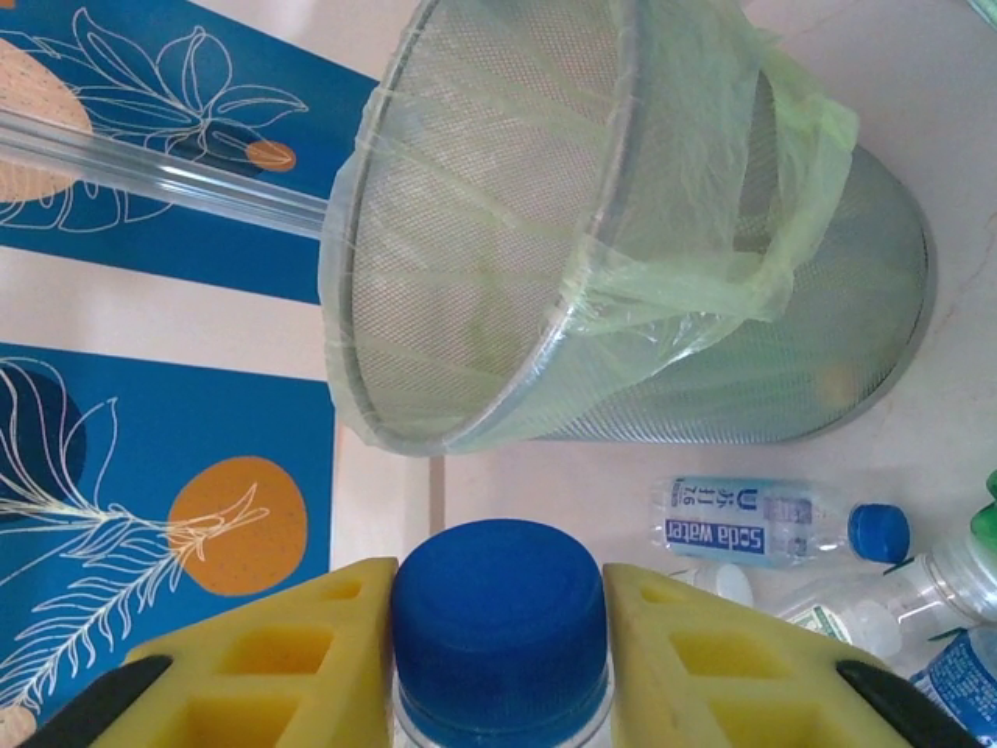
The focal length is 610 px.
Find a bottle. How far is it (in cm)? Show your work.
Location: (728, 521)
Opposite edges: (654, 518), (909, 528)
Apparent size = sqrt((909 - 654)^2 + (528 - 518)^2) = 255 px
Physical size: about 15.6 cm
Depth = focal length * physical size / apparent size = 610 * 15.6 / 255 = 37.3 cm
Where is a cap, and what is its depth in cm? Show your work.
Location: (496, 599)
Opposite edges: (393, 633), (606, 633)
Apparent size = 606 - 393 = 213 px
Physical size: about 2.8 cm
Depth = focal length * physical size / apparent size = 610 * 2.8 / 213 = 8.0 cm
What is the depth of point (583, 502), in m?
0.589
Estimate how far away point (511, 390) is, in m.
0.221
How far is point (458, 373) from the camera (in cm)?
38.6
